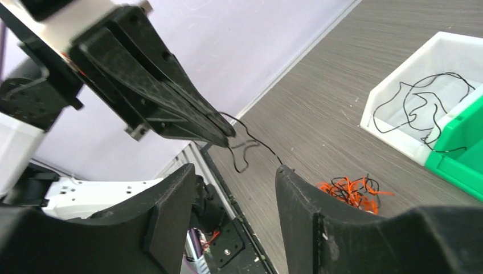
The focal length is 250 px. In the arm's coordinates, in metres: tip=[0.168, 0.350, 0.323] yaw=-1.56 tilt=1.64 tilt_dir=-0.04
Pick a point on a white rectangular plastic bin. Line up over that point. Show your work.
White rectangular plastic bin: pixel (450, 53)
Spot straight below the gripper: below the picture
Gap right in the picture ≈ 0.244 m
Gap up in the picture ≈ 0.271 m
Picture right, in the arm's axes = (cos(yaw), sin(yaw)) = (cos(-1.56), sin(-1.56)) = (0.011, -1.000)
Picture up, in the arm's axes = (-sin(yaw), cos(yaw)) = (1.000, 0.011)
Move = gap right × picture right + gap up × picture up = 0.244 × (0.011, -1.000) + 0.271 × (1.000, 0.011) = (0.274, -0.241) m
Target = tip + move = (0.168, 0.350) + (0.274, -0.241) = (0.442, 0.109) m
Distance to move = √(0.274² + (-0.241)²) = 0.365 m
Lined up already (within 0.02 m)? 0.365 ≥ 0.02, so no
